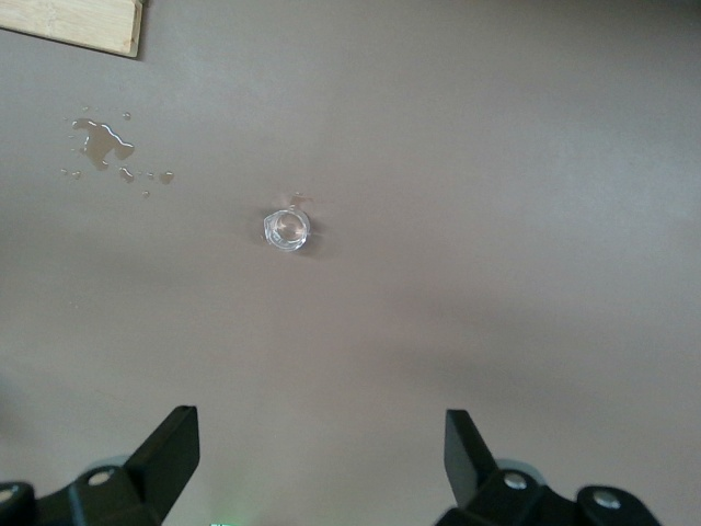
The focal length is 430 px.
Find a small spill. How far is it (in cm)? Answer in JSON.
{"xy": [101, 141], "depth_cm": 52.9}
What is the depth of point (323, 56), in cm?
50.7
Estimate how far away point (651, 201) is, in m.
0.543
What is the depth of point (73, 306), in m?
0.577
